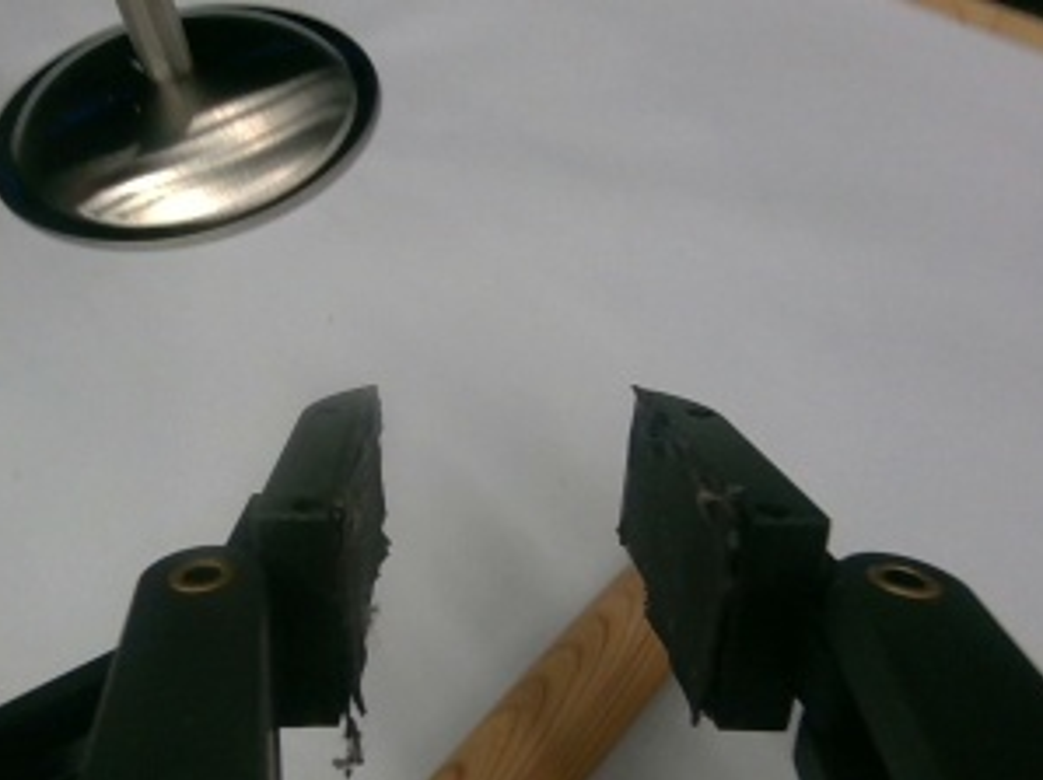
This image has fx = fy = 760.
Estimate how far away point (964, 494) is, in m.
0.185
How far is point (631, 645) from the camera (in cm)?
15.0
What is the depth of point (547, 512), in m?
0.189
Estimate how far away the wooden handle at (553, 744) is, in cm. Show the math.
Actual span ≈ 2.0 cm
Edges: (501, 697), (587, 775)
Apparent span = √((587 − 501)² + (775 − 697)²) = 116 px
Depth = focal length × actual span / apparent span = 760 × 2.0 / 116 = 13.1 cm
